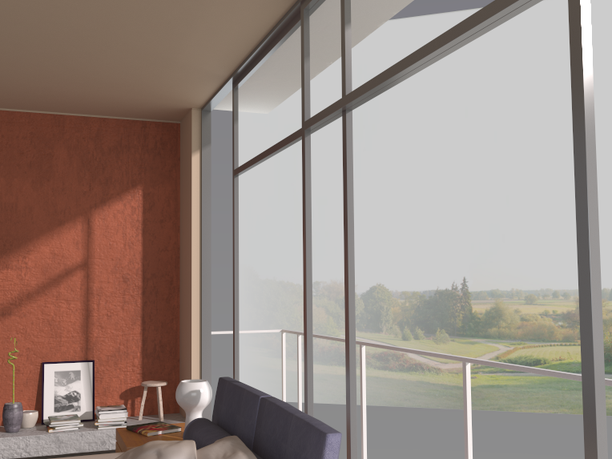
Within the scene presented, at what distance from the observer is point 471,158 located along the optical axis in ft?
73.8

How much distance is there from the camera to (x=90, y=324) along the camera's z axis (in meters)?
6.70

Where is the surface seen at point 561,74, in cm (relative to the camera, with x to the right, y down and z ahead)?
(783, -474, 2181)

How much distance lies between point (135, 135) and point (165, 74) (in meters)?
1.53

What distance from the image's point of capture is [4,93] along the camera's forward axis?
609 centimetres

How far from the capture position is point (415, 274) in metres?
22.8

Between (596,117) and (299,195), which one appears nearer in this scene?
(596,117)

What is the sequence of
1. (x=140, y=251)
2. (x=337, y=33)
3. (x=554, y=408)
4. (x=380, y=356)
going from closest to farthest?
(x=337, y=33), (x=140, y=251), (x=554, y=408), (x=380, y=356)

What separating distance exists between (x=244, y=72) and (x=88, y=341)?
119 inches

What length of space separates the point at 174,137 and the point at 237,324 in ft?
7.88

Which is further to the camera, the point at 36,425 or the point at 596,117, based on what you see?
the point at 596,117

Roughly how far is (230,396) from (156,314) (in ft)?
10.7

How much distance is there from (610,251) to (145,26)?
1934cm

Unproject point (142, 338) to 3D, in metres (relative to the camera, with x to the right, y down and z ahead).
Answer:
(-1.58, 1.05, 6.86)

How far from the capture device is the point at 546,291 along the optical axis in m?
21.5

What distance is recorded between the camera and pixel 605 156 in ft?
69.6

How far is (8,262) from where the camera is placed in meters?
6.50

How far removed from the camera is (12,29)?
461 centimetres

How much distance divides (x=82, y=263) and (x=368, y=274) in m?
17.1

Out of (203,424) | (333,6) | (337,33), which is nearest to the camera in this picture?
(203,424)

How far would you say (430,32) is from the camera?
23.3 m

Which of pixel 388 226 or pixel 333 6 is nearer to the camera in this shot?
pixel 333 6

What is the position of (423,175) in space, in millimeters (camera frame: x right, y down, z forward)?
(3794, -1759, 22966)
